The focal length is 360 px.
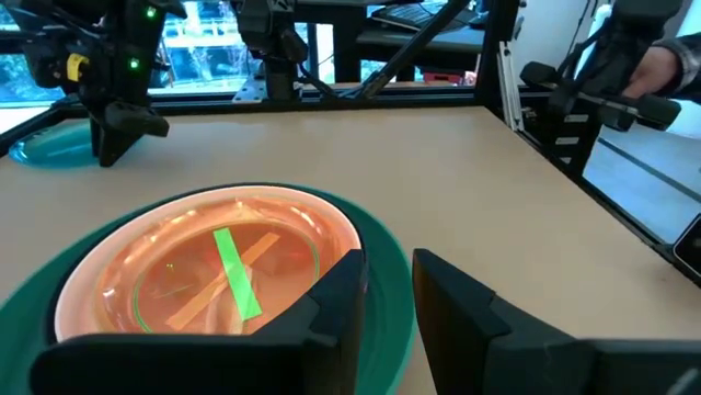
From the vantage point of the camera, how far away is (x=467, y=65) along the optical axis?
31.35 inches

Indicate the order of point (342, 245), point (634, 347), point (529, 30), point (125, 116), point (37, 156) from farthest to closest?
point (529, 30) > point (37, 156) > point (125, 116) > point (342, 245) > point (634, 347)

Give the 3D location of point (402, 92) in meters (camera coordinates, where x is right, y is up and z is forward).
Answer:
(0.088, 0.195, 0.638)

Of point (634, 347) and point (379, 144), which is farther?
point (379, 144)

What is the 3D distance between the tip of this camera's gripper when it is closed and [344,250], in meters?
0.130

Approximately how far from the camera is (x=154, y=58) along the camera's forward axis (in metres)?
0.414

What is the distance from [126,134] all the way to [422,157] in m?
0.369

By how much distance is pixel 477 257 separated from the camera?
1.014 ft

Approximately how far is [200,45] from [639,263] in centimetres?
324.8

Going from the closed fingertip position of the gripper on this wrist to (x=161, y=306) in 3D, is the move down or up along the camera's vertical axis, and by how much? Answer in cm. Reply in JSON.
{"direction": "down", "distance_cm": 4.6}

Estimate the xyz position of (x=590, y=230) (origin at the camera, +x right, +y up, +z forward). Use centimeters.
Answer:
(22.8, -2.9, 33.8)

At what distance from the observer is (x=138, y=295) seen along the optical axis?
22.2cm

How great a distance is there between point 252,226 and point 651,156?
263.1 cm

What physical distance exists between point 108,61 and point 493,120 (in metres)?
0.529

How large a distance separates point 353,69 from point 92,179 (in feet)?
2.207

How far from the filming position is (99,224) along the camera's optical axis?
1.132ft

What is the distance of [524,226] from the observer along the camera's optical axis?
34.4 cm

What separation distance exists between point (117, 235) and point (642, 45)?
56.7cm

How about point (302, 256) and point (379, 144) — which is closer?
point (302, 256)

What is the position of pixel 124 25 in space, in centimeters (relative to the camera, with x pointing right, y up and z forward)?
(-24.9, 19.0, 38.1)

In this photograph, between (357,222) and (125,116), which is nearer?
(357,222)

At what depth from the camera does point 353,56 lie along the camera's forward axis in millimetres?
908

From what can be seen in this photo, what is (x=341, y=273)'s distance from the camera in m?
0.085

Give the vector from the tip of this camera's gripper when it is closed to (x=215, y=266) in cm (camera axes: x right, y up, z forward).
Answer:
(-10.8, -2.7, 14.0)

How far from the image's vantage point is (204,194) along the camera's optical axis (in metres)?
0.283

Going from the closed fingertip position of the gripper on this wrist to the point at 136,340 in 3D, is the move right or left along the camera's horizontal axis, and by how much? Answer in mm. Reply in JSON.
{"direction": "left", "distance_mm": 32}

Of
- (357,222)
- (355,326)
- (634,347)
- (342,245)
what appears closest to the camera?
(634,347)
